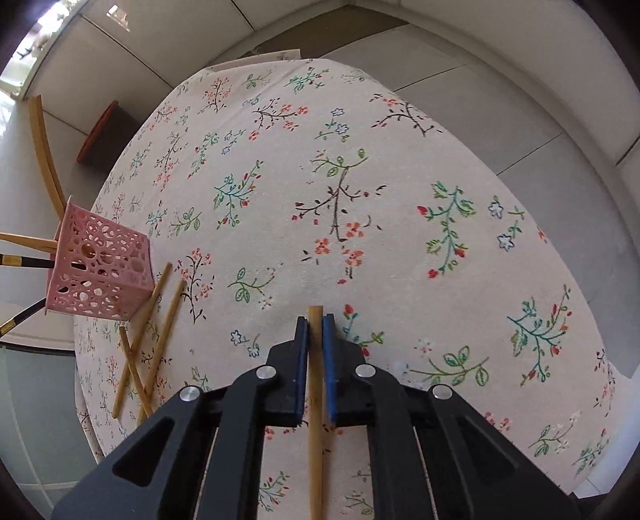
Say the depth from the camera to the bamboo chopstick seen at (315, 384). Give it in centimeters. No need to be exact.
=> approximately 12 cm
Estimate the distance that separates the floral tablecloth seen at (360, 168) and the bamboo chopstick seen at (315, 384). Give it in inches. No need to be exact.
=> approximately 5 in
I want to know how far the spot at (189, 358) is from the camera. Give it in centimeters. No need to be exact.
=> approximately 16 cm
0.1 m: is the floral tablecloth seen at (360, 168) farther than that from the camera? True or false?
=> true
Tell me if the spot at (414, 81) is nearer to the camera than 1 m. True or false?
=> true
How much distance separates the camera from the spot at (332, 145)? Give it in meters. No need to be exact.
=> approximately 0.15 m
